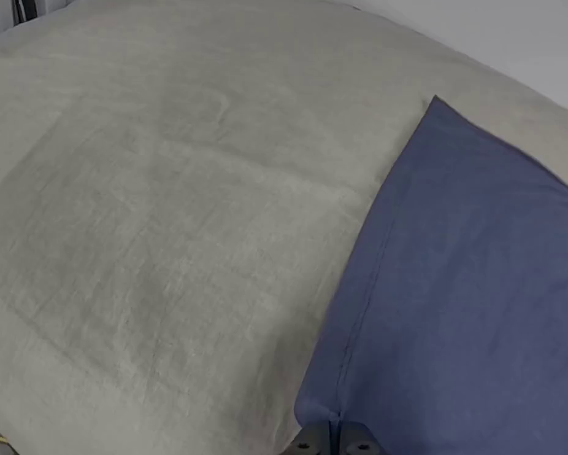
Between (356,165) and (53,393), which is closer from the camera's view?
(53,393)

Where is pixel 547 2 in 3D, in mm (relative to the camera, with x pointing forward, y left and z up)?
(696, -735, 716)

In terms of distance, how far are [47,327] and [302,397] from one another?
0.16 metres

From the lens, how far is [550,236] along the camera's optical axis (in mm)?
304

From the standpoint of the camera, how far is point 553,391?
18.8 centimetres

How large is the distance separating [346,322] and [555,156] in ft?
1.73

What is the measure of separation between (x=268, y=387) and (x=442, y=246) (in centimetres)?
17.9

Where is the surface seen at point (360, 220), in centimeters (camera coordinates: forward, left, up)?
(27.2, -6.0, 0.6)

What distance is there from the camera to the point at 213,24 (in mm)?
562

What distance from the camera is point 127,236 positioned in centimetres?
23.0

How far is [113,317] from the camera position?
0.19 meters

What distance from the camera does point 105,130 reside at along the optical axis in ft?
1.01

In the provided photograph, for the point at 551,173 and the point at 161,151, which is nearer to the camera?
the point at 161,151

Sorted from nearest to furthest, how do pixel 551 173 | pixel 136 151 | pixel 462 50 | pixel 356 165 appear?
pixel 136 151
pixel 356 165
pixel 551 173
pixel 462 50

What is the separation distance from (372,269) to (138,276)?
0.16m

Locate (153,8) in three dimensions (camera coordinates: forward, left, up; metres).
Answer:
(0.624, 0.288, 0.465)

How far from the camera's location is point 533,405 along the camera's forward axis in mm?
180

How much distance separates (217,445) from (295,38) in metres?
0.60

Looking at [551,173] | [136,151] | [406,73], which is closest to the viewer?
[136,151]

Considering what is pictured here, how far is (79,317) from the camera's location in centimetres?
18.6

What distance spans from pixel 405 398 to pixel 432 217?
0.16 m

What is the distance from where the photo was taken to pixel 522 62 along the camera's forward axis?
84.9 cm

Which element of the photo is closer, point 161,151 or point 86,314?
point 86,314
